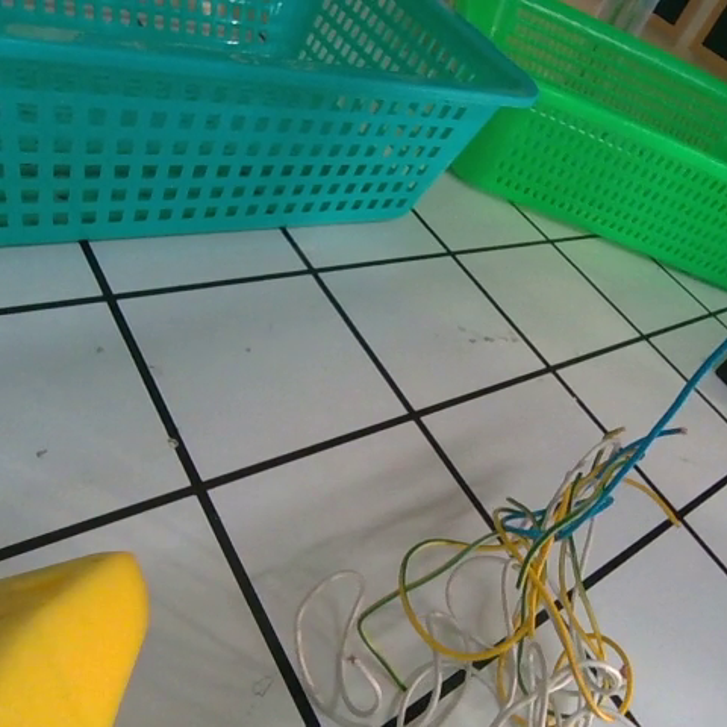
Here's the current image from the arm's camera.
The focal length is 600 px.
Taking min over x of the image's centre point and the green basket @ <636, 150>, which would be picked, the centre or the object?
[A] the object [B] the centre
B
If the image were rotated by four quarter turns, would the green basket @ <636, 150> sit on the right or left?
[A] right [B] left
A
